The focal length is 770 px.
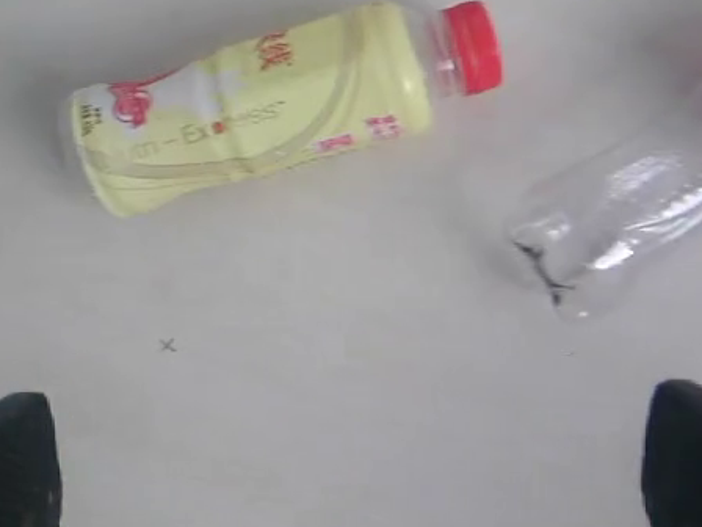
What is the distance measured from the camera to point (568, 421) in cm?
36.5

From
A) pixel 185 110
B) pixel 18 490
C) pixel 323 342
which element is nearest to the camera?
pixel 18 490

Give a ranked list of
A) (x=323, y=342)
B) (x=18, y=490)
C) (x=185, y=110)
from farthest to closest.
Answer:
(x=323, y=342) → (x=185, y=110) → (x=18, y=490)

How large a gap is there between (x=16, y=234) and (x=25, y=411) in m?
0.330

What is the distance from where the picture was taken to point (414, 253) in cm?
38.1

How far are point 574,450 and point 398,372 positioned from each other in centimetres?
8.8

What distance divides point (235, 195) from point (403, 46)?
120 mm

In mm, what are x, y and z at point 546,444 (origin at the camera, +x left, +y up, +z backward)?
(-91, -84, -366)

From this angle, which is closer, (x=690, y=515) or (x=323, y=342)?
(x=690, y=515)

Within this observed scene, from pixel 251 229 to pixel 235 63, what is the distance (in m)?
0.090

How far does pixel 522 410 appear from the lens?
0.368m

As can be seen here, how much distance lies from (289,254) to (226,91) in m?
0.092

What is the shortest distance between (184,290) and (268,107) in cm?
11.3

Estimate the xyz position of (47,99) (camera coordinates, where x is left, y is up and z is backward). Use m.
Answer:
(0.163, 0.088, -0.412)

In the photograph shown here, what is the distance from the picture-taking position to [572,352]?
367mm

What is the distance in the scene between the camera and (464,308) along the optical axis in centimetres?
37.5

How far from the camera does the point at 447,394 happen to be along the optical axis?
0.374 m

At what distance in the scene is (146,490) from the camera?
15.44 inches

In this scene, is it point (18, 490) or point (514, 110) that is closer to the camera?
point (18, 490)

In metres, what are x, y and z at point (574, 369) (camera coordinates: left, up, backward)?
(-0.104, -0.049, -0.366)

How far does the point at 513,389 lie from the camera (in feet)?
1.212

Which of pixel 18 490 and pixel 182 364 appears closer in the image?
pixel 18 490

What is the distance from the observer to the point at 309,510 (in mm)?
380
